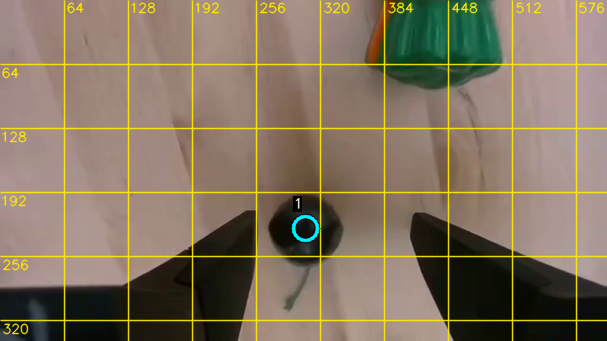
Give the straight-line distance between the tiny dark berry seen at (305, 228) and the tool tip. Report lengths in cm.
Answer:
1.0 centimetres
